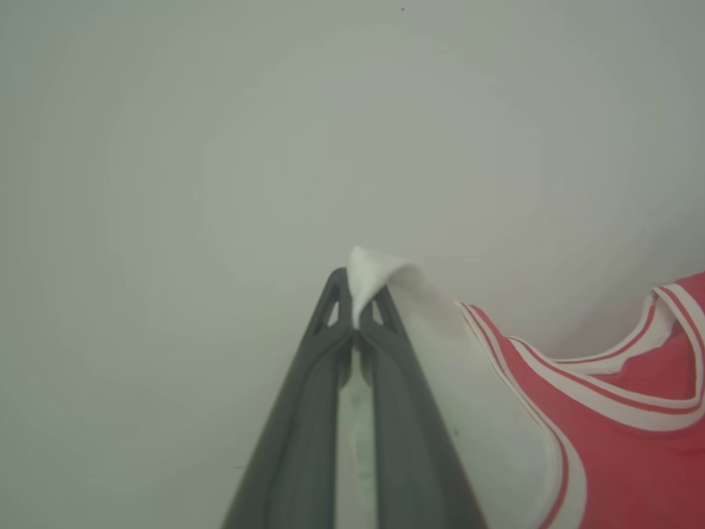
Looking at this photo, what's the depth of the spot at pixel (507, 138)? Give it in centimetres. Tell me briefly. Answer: Its depth is about 27 centimeters.
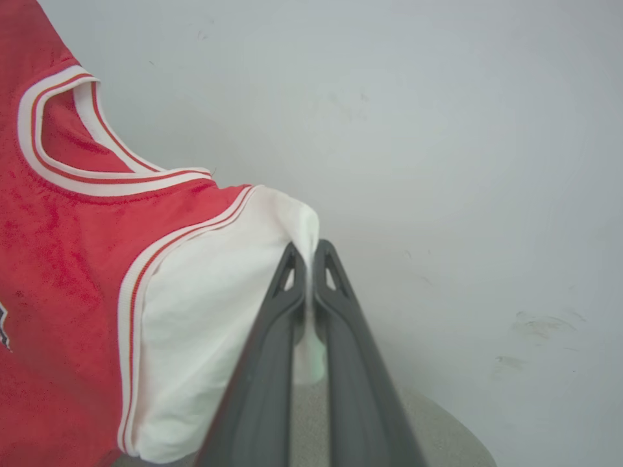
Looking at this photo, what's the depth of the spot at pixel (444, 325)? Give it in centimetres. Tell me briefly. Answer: Its depth is about 60 centimeters.
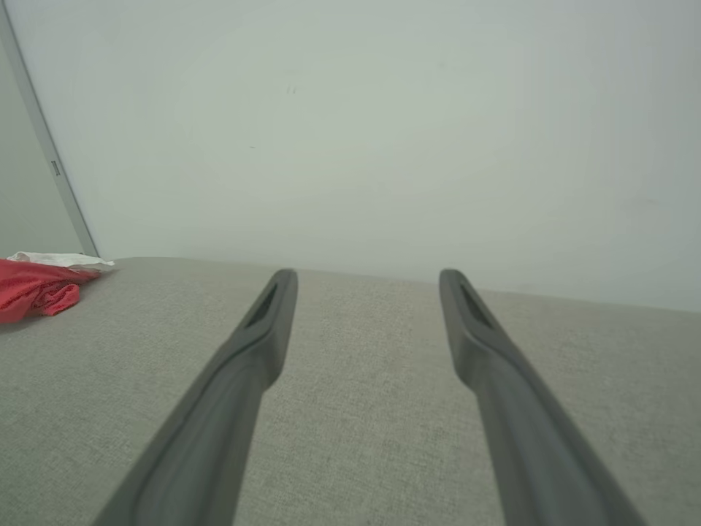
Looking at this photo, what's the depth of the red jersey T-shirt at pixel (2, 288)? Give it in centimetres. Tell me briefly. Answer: Its depth is about 44 centimeters.
